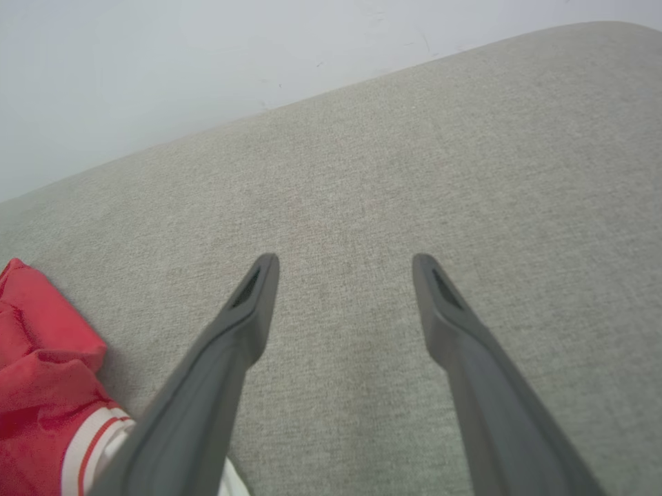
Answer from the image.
From where this photo was taken, how far away is the surface at (x=303, y=368)? [cm] Use a full sentence. -> The depth of the surface at (x=303, y=368) is 16.5 centimeters.
Looking at this photo, is the surface at (x=401, y=288) or the surface at (x=620, y=398) farther from where the picture was taken? Use a full sentence. -> Checking the surface at (x=401, y=288) against the surface at (x=620, y=398), the farther from the camera turns out to be the surface at (x=401, y=288).
Tell which is farther away: the surface at (x=156, y=229) or the surface at (x=545, y=195). Use a full sentence. -> Between the surface at (x=156, y=229) and the surface at (x=545, y=195), the object deeper in the scene is the surface at (x=156, y=229).
Tell me the distance between the camera and the surface at (x=149, y=441). [cm] Use a full sentence. -> The estimated depth of the surface at (x=149, y=441) from the camera is 5.6 centimeters.
the depth at the surface at (x=597, y=351)? [cm] Use a full sentence. -> From the viewpoint of this photo, the surface at (x=597, y=351) is 13.3 centimeters away.
